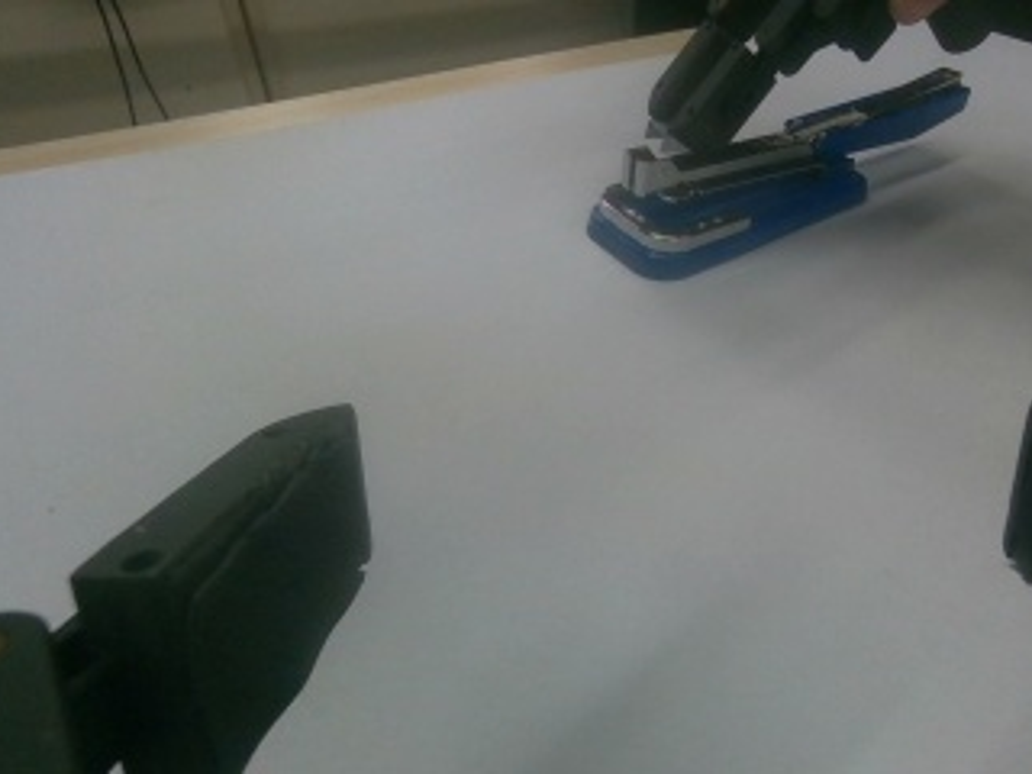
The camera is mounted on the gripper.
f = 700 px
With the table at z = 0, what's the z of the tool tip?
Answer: 2.9 inches.
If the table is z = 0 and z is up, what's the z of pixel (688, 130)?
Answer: 2.0 inches.
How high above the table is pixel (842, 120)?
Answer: 1.2 inches.
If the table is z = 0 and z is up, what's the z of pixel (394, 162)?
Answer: 0.0 inches.
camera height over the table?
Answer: 6.2 inches.
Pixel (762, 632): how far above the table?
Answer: 0.0 inches.
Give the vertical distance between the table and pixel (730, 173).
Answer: 1.0 inches.
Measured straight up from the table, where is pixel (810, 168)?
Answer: 0.7 inches.
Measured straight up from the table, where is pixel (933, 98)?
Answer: 1.3 inches.
